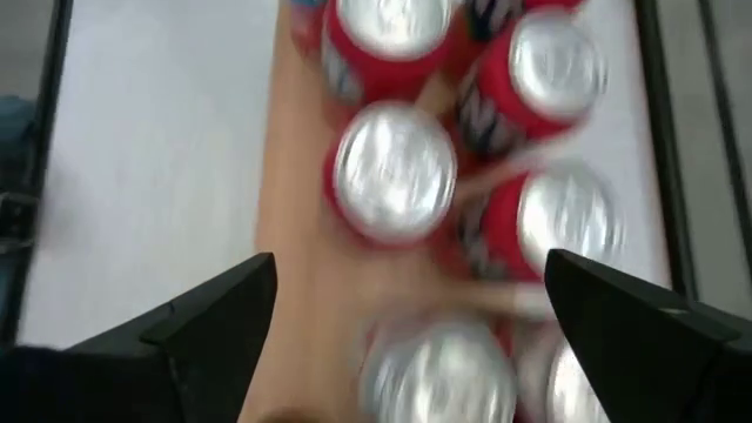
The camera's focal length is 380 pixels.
forward end effector travel left to the Coca-Cola can at (531, 88): 9.6 cm
the red can at (474, 19) gripper-relative location: right 4.3 cm, up 8.1 cm, forward 13.2 cm
left or right from the fingertips to the Coca-Cola can at (531, 88): right
range to the red canned beverage at (384, 48) from gripper tips: 12.0 cm
